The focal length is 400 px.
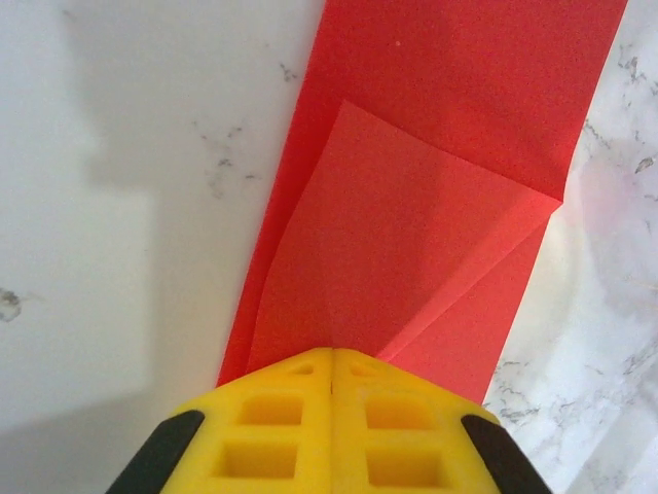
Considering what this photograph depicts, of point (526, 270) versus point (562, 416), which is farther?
point (562, 416)

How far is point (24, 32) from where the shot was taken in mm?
50

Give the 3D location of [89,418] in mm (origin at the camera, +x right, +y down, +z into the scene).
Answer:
(-40, 29, 67)

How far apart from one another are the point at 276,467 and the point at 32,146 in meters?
0.06

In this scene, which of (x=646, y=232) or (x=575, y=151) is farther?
(x=646, y=232)

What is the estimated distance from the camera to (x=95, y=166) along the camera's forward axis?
2.29 inches

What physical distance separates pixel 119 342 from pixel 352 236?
0.156 ft

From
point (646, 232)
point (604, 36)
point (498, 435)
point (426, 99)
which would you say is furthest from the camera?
point (646, 232)

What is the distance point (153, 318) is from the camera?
0.07 meters

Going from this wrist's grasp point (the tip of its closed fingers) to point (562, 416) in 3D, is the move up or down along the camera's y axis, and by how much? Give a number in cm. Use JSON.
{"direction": "down", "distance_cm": 4.6}

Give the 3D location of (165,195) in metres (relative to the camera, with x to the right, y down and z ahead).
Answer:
(-0.026, -0.008, 0.064)

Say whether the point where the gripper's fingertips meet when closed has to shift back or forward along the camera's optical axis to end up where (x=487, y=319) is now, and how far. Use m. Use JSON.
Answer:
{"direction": "forward", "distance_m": 0.024}

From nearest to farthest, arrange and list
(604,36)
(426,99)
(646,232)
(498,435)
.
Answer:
(498,435) < (426,99) < (604,36) < (646,232)

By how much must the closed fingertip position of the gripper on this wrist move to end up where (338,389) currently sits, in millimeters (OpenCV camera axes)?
(1, -4, -24)

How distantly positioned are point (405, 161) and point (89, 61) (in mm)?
60

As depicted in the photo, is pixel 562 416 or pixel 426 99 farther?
pixel 562 416

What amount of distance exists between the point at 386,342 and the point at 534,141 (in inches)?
2.71

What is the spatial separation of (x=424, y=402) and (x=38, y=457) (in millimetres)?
63

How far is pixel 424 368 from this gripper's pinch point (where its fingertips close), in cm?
2.9

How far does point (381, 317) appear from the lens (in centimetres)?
9.6

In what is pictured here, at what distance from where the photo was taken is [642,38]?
132 mm

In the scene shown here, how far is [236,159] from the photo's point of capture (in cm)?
6.9

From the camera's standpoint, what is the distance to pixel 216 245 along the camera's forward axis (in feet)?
0.23

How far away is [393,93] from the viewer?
0.266 feet

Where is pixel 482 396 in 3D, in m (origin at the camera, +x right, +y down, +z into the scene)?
(0.051, 0.050, 0.131)

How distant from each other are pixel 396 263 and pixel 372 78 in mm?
41

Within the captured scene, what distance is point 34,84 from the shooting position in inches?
2.05
